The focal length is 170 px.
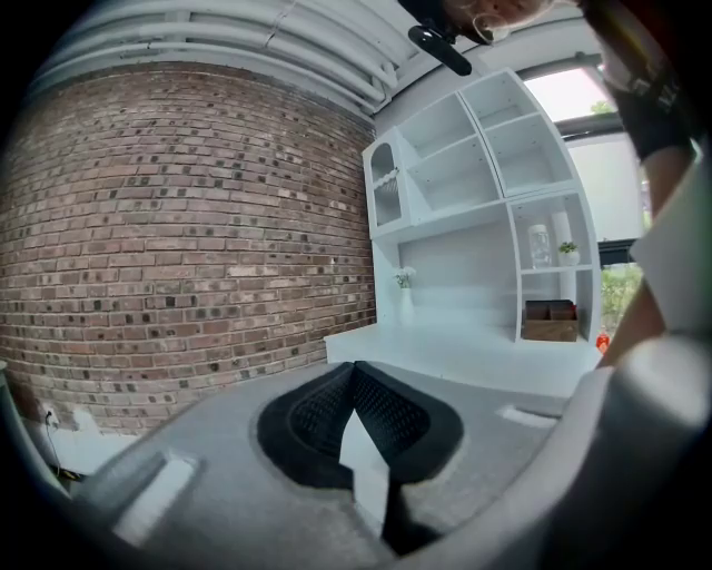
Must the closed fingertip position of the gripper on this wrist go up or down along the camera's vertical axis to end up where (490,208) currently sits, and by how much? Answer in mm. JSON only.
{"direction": "up", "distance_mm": 339}

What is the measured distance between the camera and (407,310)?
0.897 m

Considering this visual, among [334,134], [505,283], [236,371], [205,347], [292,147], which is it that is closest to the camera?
[205,347]

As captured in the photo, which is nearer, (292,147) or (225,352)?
(225,352)

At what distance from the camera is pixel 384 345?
2.039ft

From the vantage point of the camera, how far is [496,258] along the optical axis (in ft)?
2.276

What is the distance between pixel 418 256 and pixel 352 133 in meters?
1.129

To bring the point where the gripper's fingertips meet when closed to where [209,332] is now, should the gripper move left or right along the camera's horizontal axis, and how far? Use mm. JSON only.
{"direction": "left", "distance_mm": 617}

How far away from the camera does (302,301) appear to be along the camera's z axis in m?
0.832

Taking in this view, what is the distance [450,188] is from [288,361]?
4.185 ft

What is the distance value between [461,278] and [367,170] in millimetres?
868

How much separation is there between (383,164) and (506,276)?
2.982ft

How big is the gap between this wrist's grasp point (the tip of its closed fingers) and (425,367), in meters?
0.401

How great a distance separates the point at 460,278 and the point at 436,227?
1.033ft

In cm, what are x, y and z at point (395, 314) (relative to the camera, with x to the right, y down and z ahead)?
(24.0, 19.2, 99.8)

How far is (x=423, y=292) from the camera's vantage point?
1023mm

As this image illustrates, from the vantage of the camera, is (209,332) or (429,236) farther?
(429,236)

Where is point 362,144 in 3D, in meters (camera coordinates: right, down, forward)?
(0.051, -1.145, 1.152)

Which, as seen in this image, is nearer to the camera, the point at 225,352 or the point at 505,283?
the point at 225,352

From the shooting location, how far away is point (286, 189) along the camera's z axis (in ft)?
2.566

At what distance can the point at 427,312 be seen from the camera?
100.6 centimetres

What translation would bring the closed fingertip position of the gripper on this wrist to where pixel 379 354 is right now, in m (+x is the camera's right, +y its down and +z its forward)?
(0.072, 0.187, 0.426)

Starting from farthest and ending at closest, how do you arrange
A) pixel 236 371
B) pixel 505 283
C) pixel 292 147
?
pixel 292 147 → pixel 505 283 → pixel 236 371

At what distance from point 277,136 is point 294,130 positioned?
133 mm

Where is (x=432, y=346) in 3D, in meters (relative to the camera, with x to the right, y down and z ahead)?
(0.277, 0.232, 0.560)

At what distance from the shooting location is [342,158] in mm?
1017

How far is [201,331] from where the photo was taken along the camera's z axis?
21.04 inches
